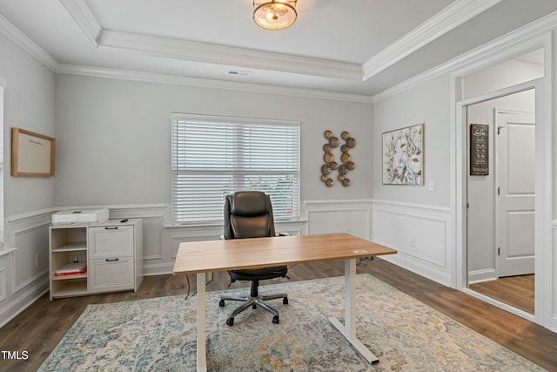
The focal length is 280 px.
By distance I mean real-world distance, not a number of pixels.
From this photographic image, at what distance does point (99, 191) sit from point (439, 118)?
418 cm

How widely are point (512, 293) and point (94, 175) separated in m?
4.88

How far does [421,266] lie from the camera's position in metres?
3.59

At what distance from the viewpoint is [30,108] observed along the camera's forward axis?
2754 millimetres

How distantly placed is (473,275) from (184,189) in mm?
3667

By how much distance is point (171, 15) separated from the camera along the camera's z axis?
2.51m

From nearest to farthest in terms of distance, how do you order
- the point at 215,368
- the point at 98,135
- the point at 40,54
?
the point at 215,368
the point at 40,54
the point at 98,135

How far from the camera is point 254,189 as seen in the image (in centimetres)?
396

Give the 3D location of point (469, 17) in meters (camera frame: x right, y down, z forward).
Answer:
(1.56, -1.37, 2.27)

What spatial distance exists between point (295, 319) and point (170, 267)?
201 centimetres

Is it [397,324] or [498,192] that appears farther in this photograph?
[498,192]

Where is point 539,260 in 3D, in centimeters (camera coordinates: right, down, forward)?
(220, 62, 235)

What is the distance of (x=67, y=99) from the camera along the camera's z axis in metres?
3.27

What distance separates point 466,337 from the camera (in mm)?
2131

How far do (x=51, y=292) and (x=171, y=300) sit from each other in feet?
3.91

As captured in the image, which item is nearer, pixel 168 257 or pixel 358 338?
pixel 358 338

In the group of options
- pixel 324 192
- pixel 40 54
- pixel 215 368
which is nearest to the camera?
pixel 215 368

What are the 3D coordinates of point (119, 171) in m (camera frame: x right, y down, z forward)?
(-1.96, -0.18, 3.45)

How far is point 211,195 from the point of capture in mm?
3795

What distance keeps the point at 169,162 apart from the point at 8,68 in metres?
1.68

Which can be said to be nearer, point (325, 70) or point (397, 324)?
point (397, 324)

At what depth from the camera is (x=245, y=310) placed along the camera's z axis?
2.57 meters

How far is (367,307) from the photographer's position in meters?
2.64
